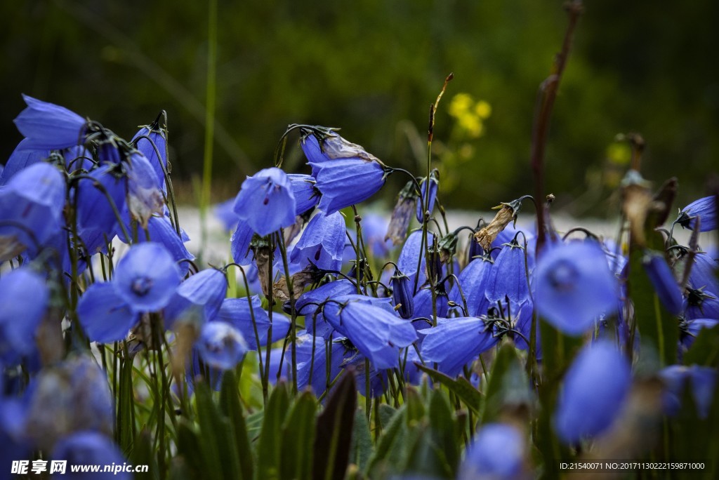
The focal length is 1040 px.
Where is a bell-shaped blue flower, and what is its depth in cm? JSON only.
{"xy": [592, 391], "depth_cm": 19.4}
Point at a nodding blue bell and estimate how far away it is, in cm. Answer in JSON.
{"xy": [402, 294], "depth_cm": 33.3}
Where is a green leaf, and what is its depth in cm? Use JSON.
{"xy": [505, 384], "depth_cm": 22.9}
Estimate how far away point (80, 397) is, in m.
0.212
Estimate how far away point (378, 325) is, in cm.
28.8
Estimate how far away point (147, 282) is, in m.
0.247
